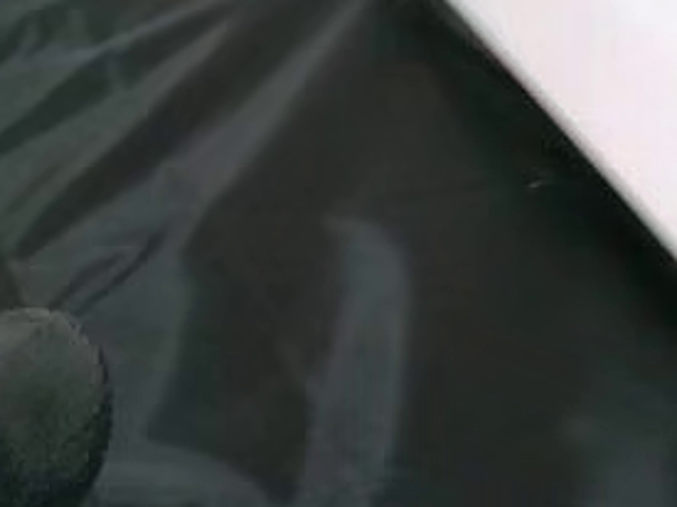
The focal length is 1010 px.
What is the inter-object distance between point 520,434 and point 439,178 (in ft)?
0.394

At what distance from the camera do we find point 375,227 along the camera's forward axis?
13.58 inches

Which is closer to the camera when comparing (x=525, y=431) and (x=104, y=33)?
(x=525, y=431)

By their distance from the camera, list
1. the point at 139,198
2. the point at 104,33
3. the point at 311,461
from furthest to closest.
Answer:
1. the point at 104,33
2. the point at 139,198
3. the point at 311,461

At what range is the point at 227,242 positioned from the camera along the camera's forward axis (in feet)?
1.068

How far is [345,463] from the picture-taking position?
0.266 m

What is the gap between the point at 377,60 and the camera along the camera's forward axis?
42.3cm

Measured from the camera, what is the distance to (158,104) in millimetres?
375

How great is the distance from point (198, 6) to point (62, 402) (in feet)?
1.172

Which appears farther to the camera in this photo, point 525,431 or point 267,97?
point 267,97

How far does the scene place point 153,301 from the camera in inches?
11.79

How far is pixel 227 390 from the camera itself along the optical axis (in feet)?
0.915

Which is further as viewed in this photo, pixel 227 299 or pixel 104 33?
pixel 104 33

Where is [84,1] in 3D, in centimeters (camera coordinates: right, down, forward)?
(-10.5, -10.4, 41.0)

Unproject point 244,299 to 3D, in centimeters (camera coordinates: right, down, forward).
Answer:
(-2.9, 1.4, 30.7)

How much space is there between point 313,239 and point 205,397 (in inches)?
3.12

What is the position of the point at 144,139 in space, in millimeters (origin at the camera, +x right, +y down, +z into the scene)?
(-70, -41, 358)

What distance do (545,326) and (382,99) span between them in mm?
128

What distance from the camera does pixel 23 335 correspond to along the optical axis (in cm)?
8.6

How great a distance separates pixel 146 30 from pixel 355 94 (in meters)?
0.089

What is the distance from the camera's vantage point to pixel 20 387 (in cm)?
8.1

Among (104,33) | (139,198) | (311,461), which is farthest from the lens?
(104,33)

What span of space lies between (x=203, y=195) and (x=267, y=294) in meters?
0.050
